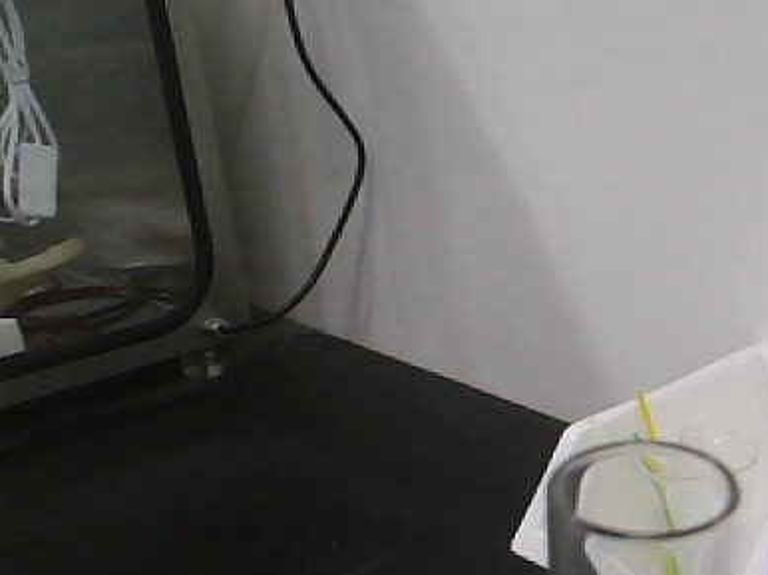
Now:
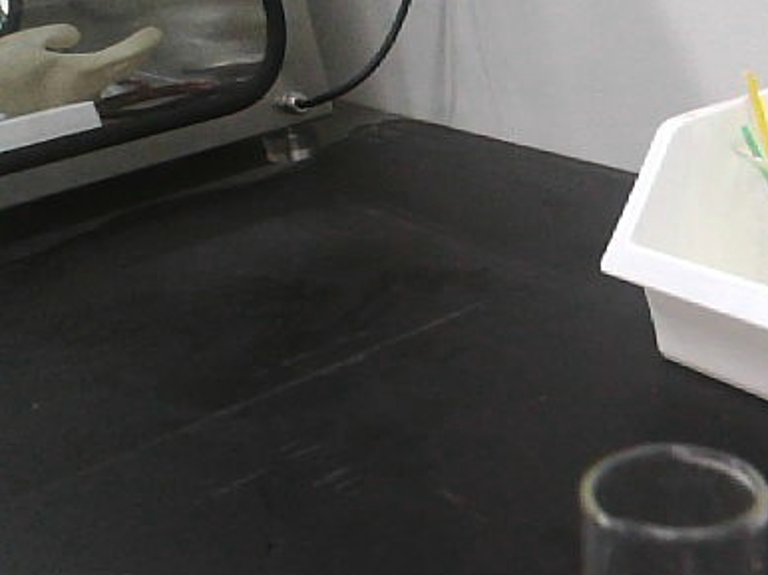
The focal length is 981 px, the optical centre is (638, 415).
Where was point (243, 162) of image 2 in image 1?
[158, 376]
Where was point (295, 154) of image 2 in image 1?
[210, 369]
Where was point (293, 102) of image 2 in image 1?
[216, 327]
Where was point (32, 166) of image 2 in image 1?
out of view
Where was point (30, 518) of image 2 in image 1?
out of view
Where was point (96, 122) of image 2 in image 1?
[19, 343]
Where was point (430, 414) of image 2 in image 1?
out of view
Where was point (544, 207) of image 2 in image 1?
[452, 447]
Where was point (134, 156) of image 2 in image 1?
[57, 376]
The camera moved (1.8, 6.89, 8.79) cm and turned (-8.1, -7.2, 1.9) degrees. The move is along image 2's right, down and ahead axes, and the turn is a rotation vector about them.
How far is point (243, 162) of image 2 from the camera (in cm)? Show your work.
Match in image 1: (158, 376)
Lens distortion: small
Without the rotation = (158, 376) rotated by (8.1, 7.2, -1.9) degrees = (294, 254)
Parallax in y = 254 - 162 = 92 px
Pixels from centre = 254 - 415 = -161 px
Depth = (focal length * move down - pixels from centre * move ahead) / parallax = (981 * 6.89 - (-161) * 8.79) / 92 = (6759.09 - (-1415.19)) / 92 = 8174.28 / 92 = 88.9 cm
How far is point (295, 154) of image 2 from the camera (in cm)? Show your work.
Match in image 1: (210, 369)
Lens distortion: small
Without the rotation = (210, 369) rotated by (8.1, 7.2, -1.9) degrees = (341, 245)
Parallax in y = 245 - 154 = 91 px
Pixels from centre = 245 - 415 = -170 px
Depth = (focal length * move down - pixels from centre * move ahead) / parallax = (981 * 6.89 - (-170) * 8.79) / 91 = (6759.09 - (-1494.3)) / 91 = 8253.39 / 91 = 90.7 cm
